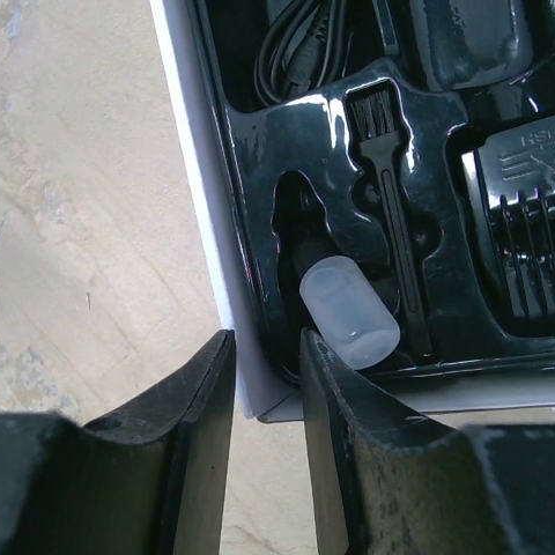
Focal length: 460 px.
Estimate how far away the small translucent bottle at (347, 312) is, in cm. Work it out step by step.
Actual size ≈ 3.7 cm
Endpoints: (313, 263), (381, 360)
Apparent size = √((381 − 313)² + (360 − 263)²) = 118 px
Distance = focal length × actual size ÷ apparent size = 460 × 3.7 ÷ 118 = 14.4 cm
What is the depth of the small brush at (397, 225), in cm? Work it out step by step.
Actual size ≈ 8.0 cm
Endpoints: (371, 94), (423, 355)
Apparent size = √((423 − 371)² + (355 − 94)²) = 266 px
Distance = focal length × actual size ÷ apparent size = 460 × 8.0 ÷ 266 = 13.8 cm
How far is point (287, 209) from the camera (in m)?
0.150
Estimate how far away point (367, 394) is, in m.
0.090
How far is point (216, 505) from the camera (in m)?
0.099
